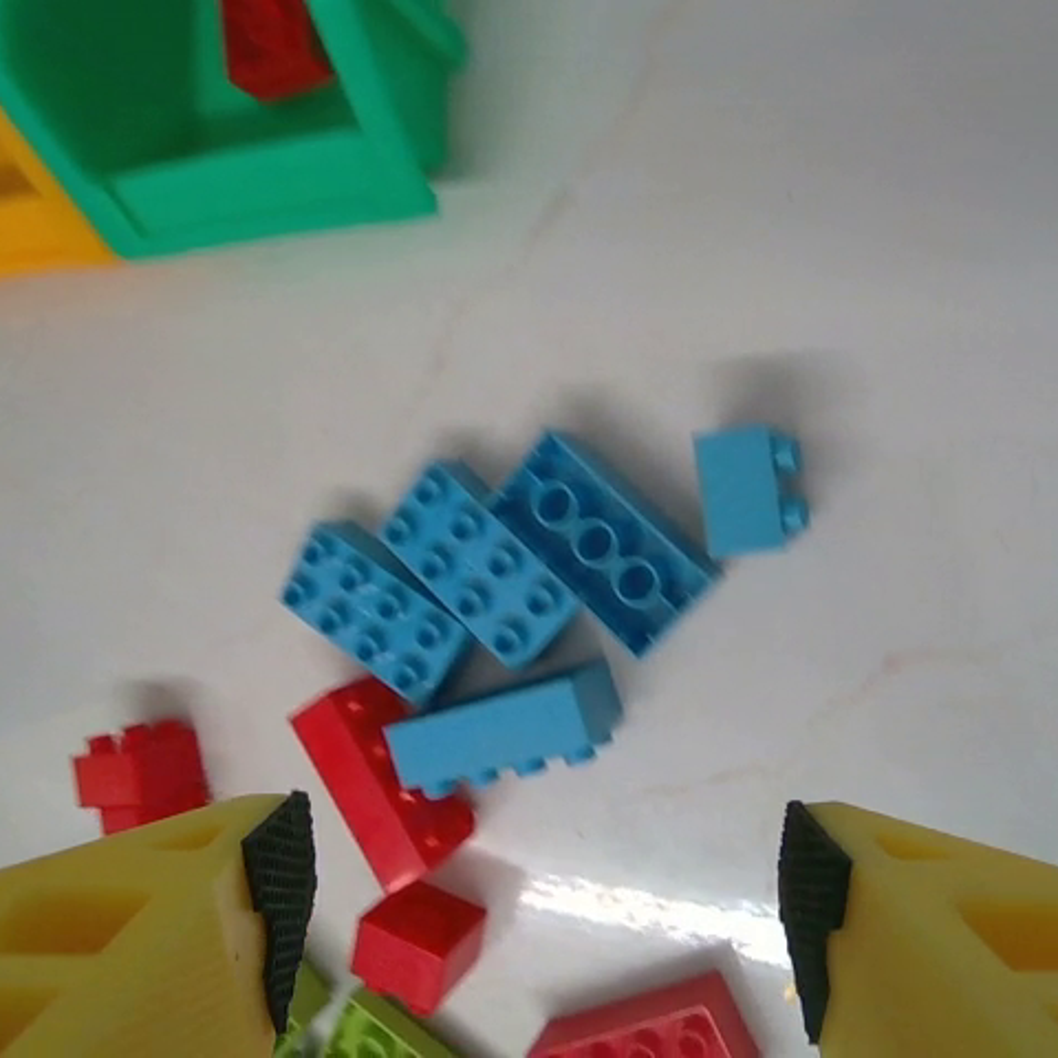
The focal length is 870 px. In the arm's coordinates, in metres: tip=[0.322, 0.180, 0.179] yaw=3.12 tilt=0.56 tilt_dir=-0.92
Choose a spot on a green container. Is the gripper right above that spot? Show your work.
Green container: pixel (115, 89)
Where the gripper would land: (757, 628)
Offset right in the picture ≈ -0.200 m
Offset up in the picture ≈ 0.169 m
Picture right, in the arm's axes = (cos(yaw), sin(yaw)) = (cos(3.12), sin(3.12)) = (-1.000, 0.022)
Picture up, in the arm's axes = (-sin(yaw), cos(yaw)) = (-0.022, -1.000)
Move = offset right × picture right + offset up × picture up = -0.200 × (-1.000, 0.022) + 0.169 × (-0.022, -1.000) = (0.196, -0.173) m
New position = tip + move = (0.322, 0.180) + (0.196, -0.173) = (0.518, 0.007) m
Distance to move = √(0.196² + (-0.173)²) = 0.261 m
Lined up (within 0.02 m)? 0.261 ≥ 0.02, so no
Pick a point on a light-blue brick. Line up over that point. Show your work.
Light-blue brick: pixel (527, 726)
Where the gripper would land: (757, 628)
Offset right in the picture ≈ -0.058 m
Offset up in the picture ≈ -0.027 m
Picture right, in the arm's axes = (cos(yaw), sin(yaw)) = (cos(3.12), sin(3.12)) = (-1.000, 0.022)
Picture up, in the arm's axes = (-sin(yaw), cos(yaw)) = (-0.022, -1.000)
Move = offset right × picture right + offset up × picture up = -0.058 × (-1.000, 0.022) + (-0.027) × (-0.022, -1.000) = (0.059, 0.026) m
New position = tip + move = (0.322, 0.180) + (0.059, 0.026) = (0.381, 0.206) m
Distance to move = √(0.059² + 0.026²) = 0.064 m
Lined up to begin with (within 0.02 m)? 0.064 ≥ 0.02, so no
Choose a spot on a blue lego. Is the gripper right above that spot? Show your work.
Blue lego: pixel (607, 541)
Where the gripper would land: (757, 628)
Offset right in the picture ≈ -0.040 m
Offset up in the picture ≈ 0.025 m
Picture right, in the arm's axes = (cos(yaw), sin(yaw)) = (cos(3.12), sin(3.12)) = (-1.000, 0.022)
Picture up, in the arm's axes = (-sin(yaw), cos(yaw)) = (-0.022, -1.000)
Move = offset right × picture right + offset up × picture up = -0.040 × (-1.000, 0.022) + 0.025 × (-0.022, -1.000) = (0.039, -0.026) m
New position = tip + move = (0.322, 0.180) + (0.039, -0.026) = (0.361, 0.154) m
Distance to move = √(0.039² + (-0.026)²) = 0.047 m
Lined up (within 0.02 m)? 0.047 ≥ 0.02, so no
